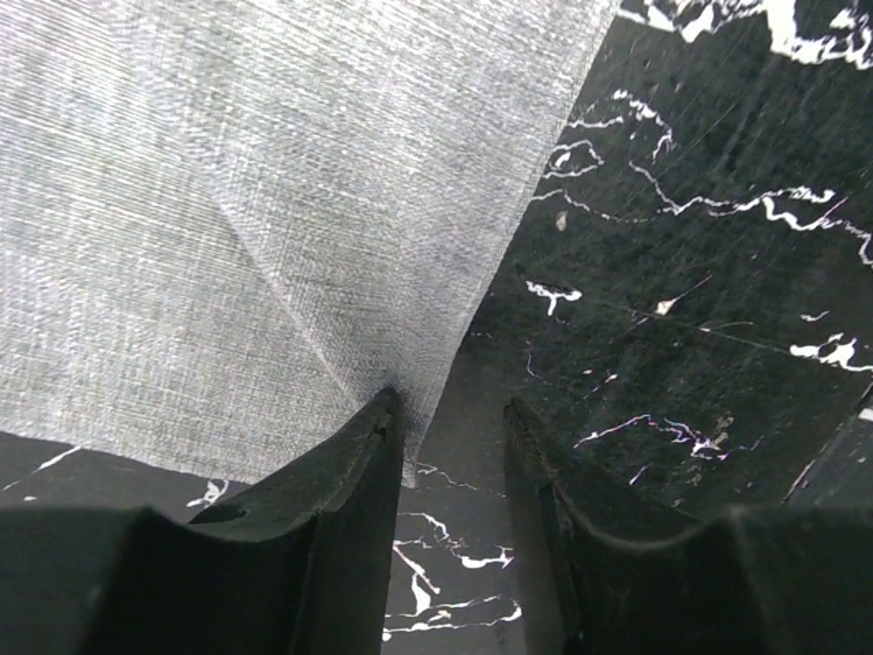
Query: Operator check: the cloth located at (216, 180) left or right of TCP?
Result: left
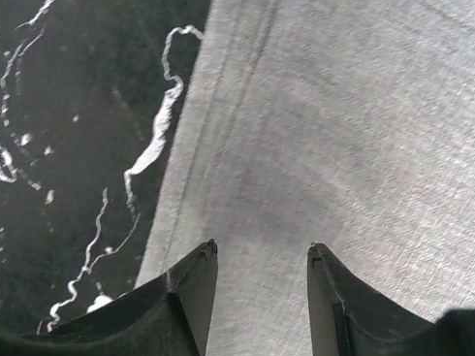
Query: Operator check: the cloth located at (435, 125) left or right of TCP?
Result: right
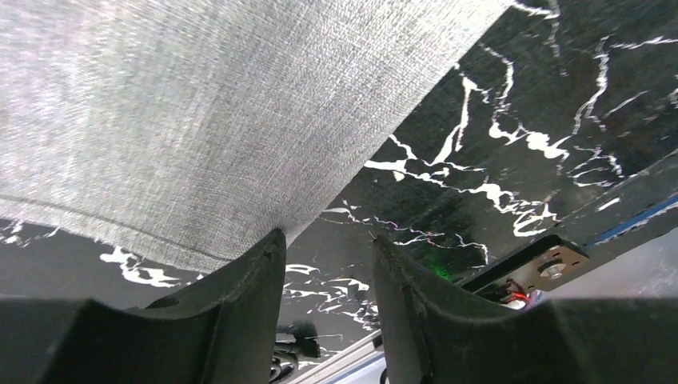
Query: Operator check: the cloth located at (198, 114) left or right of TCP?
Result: left
